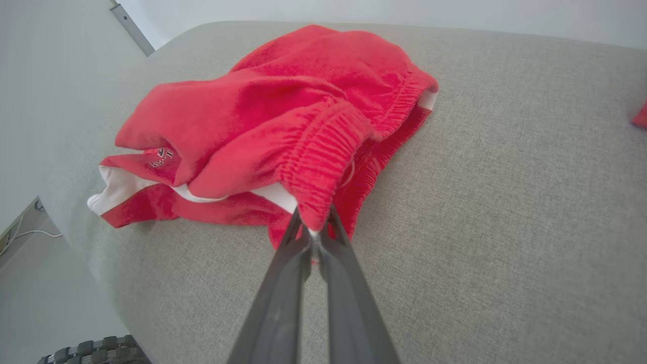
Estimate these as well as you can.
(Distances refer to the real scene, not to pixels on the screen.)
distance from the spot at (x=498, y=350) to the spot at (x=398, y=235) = 7.8 cm
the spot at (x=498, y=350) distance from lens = 12.5 cm
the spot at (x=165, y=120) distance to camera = 15.8 cm
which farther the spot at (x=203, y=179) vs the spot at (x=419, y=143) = the spot at (x=419, y=143)
